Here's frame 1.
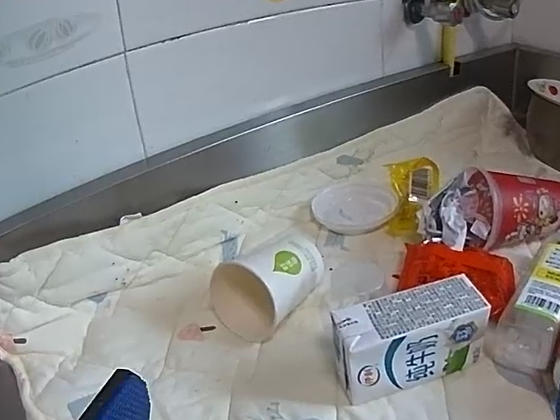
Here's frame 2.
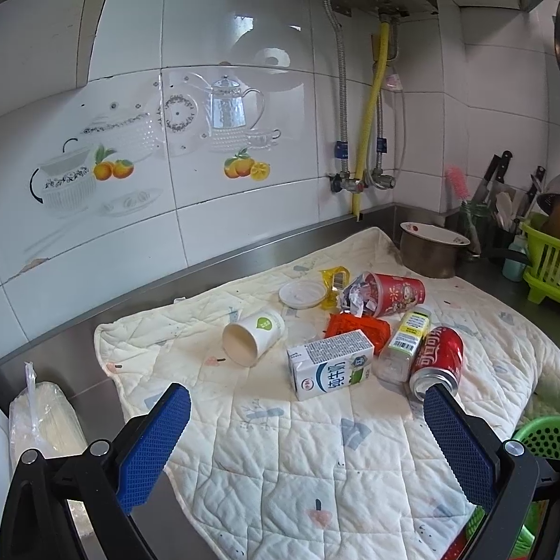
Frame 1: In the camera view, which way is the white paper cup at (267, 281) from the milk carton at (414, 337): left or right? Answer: Left.
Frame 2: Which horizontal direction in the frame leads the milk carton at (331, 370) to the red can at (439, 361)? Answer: Right.
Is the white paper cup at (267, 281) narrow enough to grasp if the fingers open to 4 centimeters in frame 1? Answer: No.
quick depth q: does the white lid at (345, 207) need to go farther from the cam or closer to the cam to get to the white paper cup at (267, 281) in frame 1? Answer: Closer.
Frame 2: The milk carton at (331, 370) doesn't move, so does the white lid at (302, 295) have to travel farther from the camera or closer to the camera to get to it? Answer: Closer.
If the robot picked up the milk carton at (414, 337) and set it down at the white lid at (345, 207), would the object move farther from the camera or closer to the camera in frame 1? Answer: Farther.
